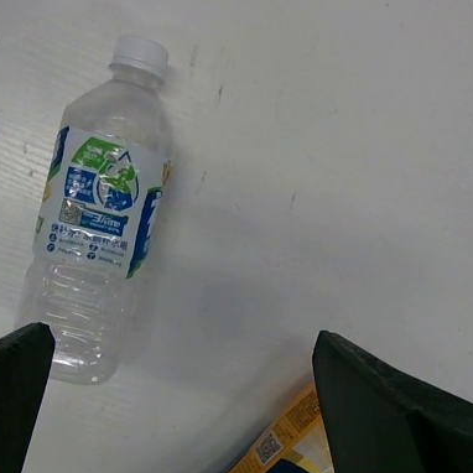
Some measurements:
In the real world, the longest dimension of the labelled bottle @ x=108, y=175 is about 19 cm.
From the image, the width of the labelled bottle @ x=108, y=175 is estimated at 6 cm.
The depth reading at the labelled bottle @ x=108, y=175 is 25 cm.
